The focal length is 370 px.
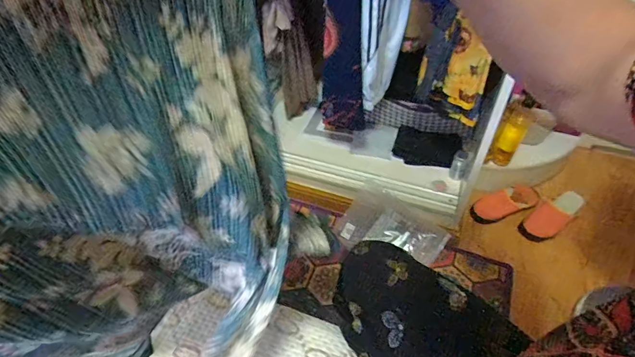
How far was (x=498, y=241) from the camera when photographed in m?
1.154

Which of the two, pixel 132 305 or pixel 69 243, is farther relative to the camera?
pixel 132 305

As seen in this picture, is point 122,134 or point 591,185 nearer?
point 122,134

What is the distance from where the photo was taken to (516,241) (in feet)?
3.779

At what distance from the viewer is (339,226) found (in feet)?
3.877

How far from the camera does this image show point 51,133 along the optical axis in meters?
0.180

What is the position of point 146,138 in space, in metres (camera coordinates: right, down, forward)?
(-0.103, -0.024, 0.222)

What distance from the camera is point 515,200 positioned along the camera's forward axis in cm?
120.9

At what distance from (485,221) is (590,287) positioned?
319mm

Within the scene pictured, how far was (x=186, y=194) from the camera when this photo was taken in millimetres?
259

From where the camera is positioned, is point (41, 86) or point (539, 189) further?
point (539, 189)

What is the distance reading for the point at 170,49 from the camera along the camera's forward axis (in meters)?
0.220

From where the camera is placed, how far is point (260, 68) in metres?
0.281

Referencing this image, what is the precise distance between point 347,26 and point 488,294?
0.826 metres

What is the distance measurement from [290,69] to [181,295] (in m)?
0.976

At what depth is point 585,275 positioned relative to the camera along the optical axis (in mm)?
1061

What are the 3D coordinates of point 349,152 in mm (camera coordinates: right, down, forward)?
(106, -87, 1226)

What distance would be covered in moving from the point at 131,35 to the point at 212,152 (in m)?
0.088

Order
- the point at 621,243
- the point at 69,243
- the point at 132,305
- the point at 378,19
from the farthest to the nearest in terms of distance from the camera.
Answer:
the point at 621,243, the point at 378,19, the point at 132,305, the point at 69,243

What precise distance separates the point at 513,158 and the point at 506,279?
391 millimetres

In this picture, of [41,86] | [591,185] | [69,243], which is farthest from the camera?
[591,185]

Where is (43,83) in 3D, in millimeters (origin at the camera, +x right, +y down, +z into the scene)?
(-127, -44, 172)
